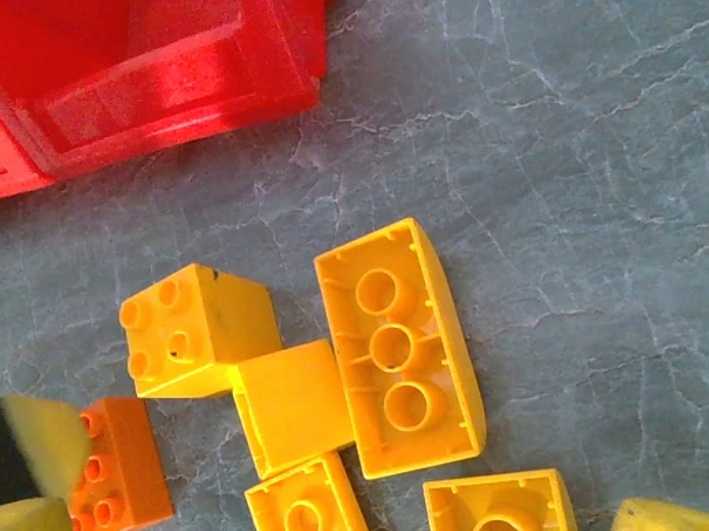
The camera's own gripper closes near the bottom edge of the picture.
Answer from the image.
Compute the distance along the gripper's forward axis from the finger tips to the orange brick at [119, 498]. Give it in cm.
7.2
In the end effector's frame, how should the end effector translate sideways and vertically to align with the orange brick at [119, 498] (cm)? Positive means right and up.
-7.7, -6.4
